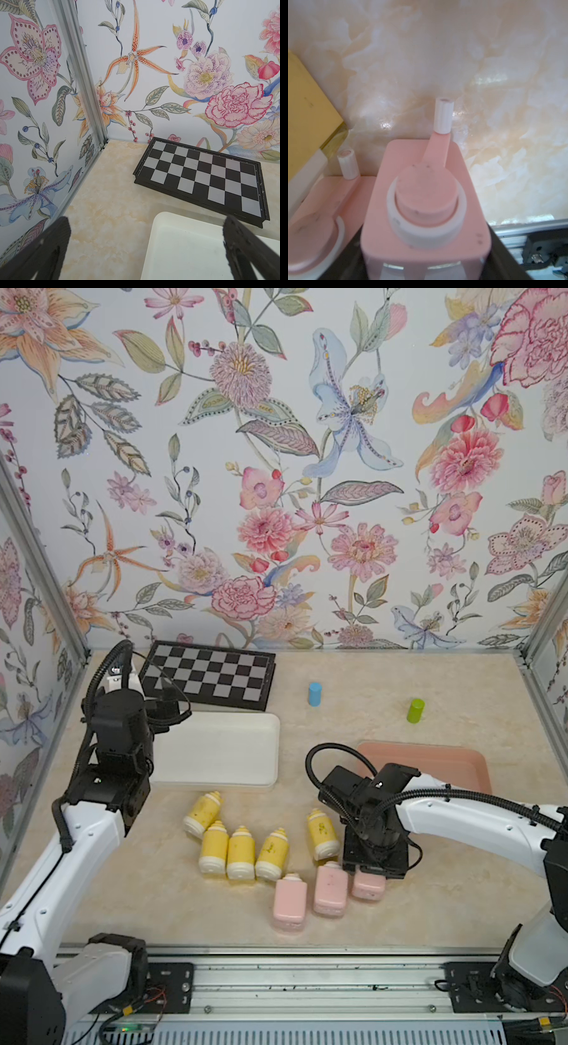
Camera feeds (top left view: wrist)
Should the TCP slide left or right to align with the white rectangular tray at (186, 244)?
right

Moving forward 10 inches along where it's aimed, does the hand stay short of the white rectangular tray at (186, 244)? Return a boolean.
false

